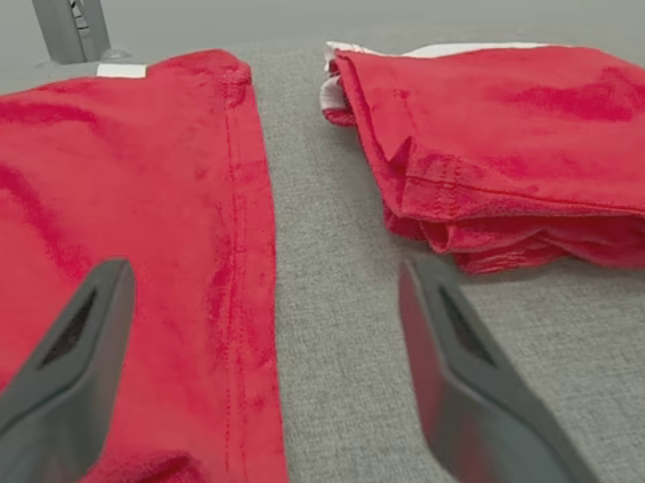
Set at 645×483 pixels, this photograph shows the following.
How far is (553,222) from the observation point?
0.234 meters

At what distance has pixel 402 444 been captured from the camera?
0.199 metres

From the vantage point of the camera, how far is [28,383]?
77 millimetres

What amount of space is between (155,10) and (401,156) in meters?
0.540

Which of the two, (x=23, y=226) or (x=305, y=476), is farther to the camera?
(x=23, y=226)

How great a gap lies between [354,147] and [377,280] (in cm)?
9.0

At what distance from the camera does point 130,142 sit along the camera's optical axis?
0.285 meters

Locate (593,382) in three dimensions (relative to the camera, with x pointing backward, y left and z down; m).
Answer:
(-0.220, -0.085, 0.045)

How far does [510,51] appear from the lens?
1.096 ft

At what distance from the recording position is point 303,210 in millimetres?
276

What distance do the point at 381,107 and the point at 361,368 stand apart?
0.342 ft

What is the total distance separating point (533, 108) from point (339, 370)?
0.152 metres

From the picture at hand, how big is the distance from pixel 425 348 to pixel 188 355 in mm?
128

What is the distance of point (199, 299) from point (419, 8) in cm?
60.1

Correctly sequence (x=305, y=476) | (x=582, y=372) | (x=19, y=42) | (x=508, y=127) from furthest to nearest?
(x=19, y=42) > (x=508, y=127) > (x=582, y=372) > (x=305, y=476)

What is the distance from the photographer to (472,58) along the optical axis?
0.327m

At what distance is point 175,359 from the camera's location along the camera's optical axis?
0.203 m

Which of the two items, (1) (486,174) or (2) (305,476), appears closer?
(2) (305,476)

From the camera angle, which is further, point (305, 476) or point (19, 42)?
point (19, 42)

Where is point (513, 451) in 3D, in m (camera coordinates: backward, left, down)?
(-0.075, -0.021, 0.023)

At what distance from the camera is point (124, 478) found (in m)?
0.148

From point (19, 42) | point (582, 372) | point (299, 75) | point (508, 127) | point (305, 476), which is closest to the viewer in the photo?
point (305, 476)

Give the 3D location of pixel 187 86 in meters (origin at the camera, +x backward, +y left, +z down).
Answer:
(-0.335, 0.070, -0.081)
